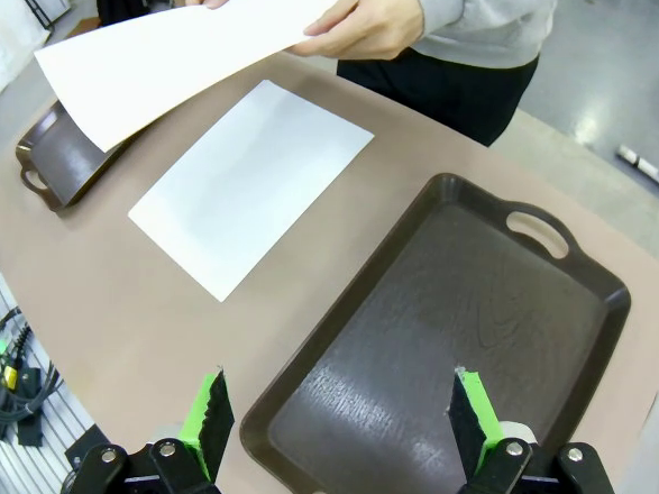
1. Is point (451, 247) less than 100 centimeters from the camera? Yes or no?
Yes.
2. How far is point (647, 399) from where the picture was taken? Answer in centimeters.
35.0 centimeters.
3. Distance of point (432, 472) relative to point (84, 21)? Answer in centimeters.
360.1 centimeters.
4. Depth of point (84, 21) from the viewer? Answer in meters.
2.474 meters.
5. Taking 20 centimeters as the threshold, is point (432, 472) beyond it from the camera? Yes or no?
Yes.
